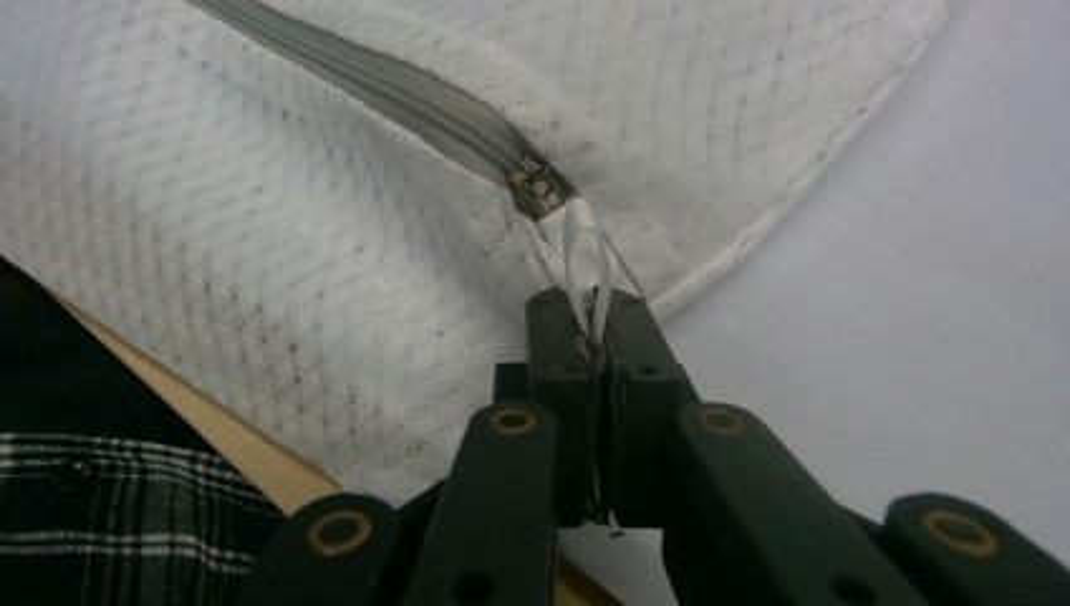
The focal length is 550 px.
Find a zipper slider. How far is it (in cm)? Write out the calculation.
Position in the image: (533, 183)
Endpoints: (519, 169), (552, 210)
Apparent size = sqrt((552 - 519)^2 + (210 - 169)^2) = 53 px
Physical size ≈ 1.2 cm
Depth = focal length * physical size / apparent size = 550 * 1.2 / 53 = 12.5 cm
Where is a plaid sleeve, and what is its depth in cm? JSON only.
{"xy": [140, 523], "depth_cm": 17.5}
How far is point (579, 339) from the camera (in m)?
0.09
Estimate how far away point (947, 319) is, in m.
0.13
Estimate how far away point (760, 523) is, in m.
0.05
